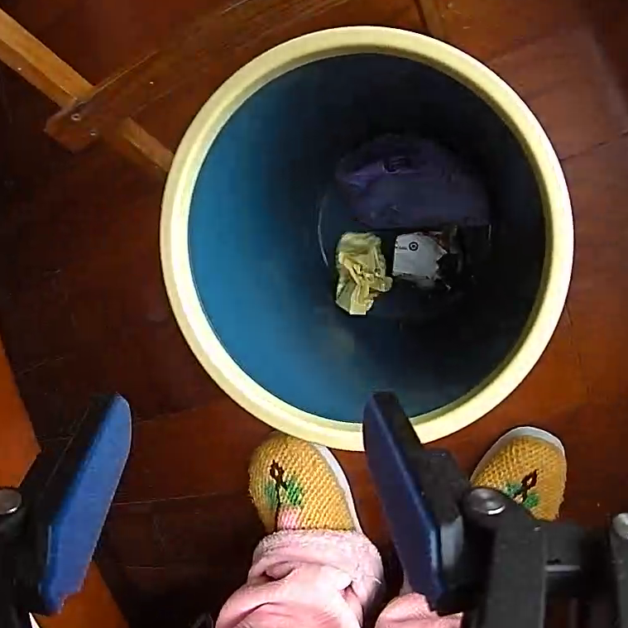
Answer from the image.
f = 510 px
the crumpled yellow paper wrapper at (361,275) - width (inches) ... 2.0
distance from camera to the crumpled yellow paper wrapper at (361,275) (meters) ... 0.491
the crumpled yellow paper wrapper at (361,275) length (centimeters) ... 8.2
